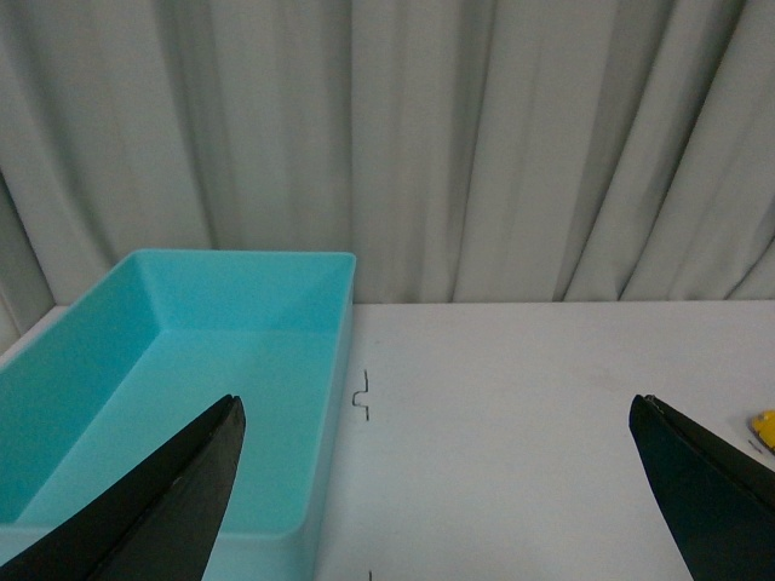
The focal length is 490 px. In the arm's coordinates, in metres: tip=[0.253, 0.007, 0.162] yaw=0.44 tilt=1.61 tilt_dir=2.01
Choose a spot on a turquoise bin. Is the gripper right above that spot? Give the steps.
Turquoise bin: pixel (182, 400)
Where the gripper would land: below the image
Gap right in the image ≈ -0.196 m
Gap up in the image ≈ 0.280 m
Image right, in the arm's axes = (cos(yaw), sin(yaw)) = (cos(0.44), sin(0.44)) = (0.905, 0.426)
Image up, in the arm's axes = (-sin(yaw), cos(yaw)) = (-0.426, 0.905)
Move = gap right * image right + gap up * image up = -0.196 * (0.905, 0.426) + 0.280 * (-0.426, 0.905) = (-0.297, 0.170) m
Goal = tip + move = (0.253, 0.007) + (-0.297, 0.170) = (-0.044, 0.177) m
Distance to move = sqrt((-0.297)^2 + 0.170^2) = 0.342 m
Lined up (within 0.02 m)? 0.342 >= 0.02, so no
